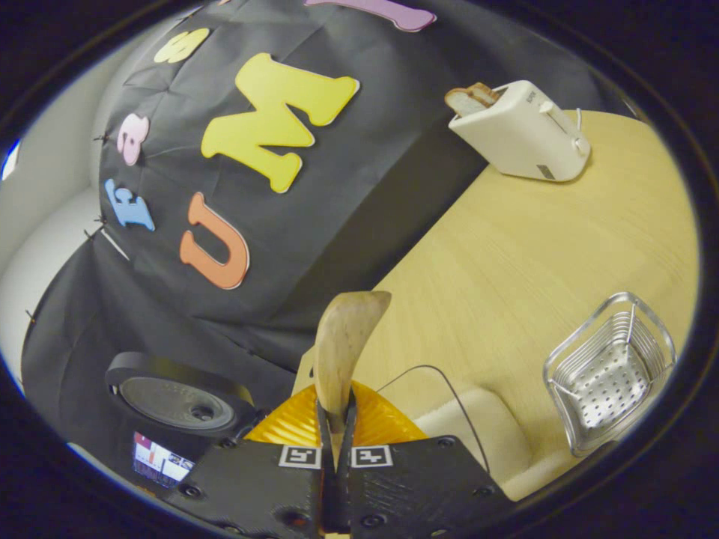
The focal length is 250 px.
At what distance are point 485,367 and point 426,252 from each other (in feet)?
1.169

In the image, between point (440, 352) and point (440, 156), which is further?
point (440, 156)

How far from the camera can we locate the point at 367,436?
0.255 ft

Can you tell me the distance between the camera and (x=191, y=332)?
0.907 metres

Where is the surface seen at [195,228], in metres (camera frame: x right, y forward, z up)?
(-0.545, 0.688, 0.173)

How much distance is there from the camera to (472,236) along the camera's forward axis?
446 mm

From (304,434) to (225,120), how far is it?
682 millimetres

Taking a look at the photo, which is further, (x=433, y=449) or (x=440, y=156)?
(x=440, y=156)

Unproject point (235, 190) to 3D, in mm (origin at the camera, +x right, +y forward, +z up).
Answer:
(-328, 582, 255)

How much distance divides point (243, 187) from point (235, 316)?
599mm

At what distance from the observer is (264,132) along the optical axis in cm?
45.6

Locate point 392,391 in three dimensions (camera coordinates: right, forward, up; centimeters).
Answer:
(6.1, 36.1, -22.8)

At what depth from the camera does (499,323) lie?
28.5cm

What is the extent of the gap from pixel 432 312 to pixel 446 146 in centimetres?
39.5

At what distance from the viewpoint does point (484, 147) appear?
34.4 centimetres

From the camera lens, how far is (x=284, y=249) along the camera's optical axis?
67.1 cm

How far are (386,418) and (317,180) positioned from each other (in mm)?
550

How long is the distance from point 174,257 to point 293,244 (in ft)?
1.885

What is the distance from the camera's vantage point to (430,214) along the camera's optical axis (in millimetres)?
573

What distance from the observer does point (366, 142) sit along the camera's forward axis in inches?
18.06

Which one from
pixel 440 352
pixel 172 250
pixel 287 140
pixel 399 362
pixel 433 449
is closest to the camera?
pixel 433 449

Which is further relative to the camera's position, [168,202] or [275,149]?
[168,202]

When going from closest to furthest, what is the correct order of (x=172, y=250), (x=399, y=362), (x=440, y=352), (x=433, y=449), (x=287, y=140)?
(x=433, y=449), (x=440, y=352), (x=399, y=362), (x=287, y=140), (x=172, y=250)
